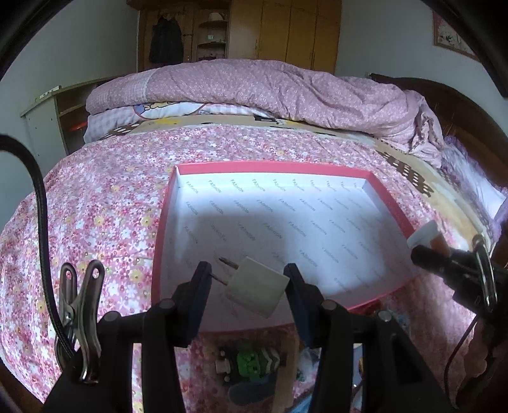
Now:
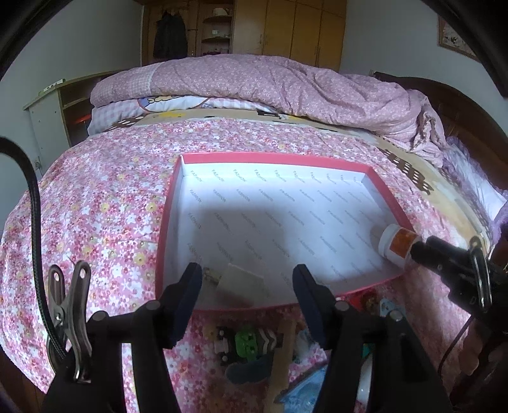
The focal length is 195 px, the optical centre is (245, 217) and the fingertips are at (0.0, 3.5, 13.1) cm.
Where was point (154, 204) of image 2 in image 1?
[149, 218]
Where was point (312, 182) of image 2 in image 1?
[312, 190]
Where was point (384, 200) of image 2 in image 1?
[385, 206]
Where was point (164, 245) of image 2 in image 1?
[160, 260]
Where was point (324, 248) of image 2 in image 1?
[326, 259]
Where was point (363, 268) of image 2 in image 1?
[367, 279]
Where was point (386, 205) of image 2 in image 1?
[388, 211]
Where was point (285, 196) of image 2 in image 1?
[285, 206]
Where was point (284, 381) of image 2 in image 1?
[288, 399]
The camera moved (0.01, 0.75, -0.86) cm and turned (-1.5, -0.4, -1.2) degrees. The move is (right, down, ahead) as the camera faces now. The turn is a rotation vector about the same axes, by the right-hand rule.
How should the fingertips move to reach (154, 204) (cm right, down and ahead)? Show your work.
Match in image 1: (149, 218)
Lens distortion: small
Corrected for the turn = (149, 218) rotated by (1.5, 0.4, 1.2) degrees = (151, 211)
Disparity in y = 211 - 204 = 7 px, too small to triangulate
Estimated depth ≈ 19.8 cm
Right of the camera ≈ -10.1 cm
Down from the camera ≈ -1.4 cm
Offset = (right, down, depth) - fingertips = (-10.1, -1.4, 19.8) - (0.0, 3.5, 13.1) = (-10.1, -4.9, 6.7) cm
Would the fingertips close on that exact spot? no
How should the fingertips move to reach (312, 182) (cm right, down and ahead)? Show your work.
Match in image 1: (312, 190)
Lens distortion: small
Corrected for the turn = (312, 190) rotated by (1.5, 0.4, 1.2) degrees = (314, 186)
Disparity in y = 186 - 182 = 4 px, too small to triangulate
Estimated depth ≈ 25.5 cm
Right of the camera ≈ 9.3 cm
Down from the camera ≈ -4.8 cm
Offset = (right, down, depth) - fingertips = (9.3, -4.8, 25.5) - (0.0, 3.5, 13.1) = (9.3, -8.3, 12.4) cm
Would the fingertips close on that exact spot? no
